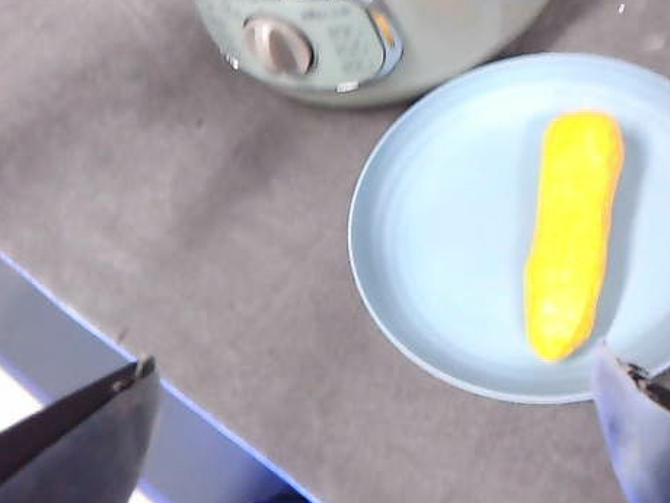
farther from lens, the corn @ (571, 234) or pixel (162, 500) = pixel (162, 500)
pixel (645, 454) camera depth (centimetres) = 10.9
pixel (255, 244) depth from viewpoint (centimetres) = 40.9
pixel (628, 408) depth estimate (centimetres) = 11.4
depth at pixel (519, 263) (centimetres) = 33.7
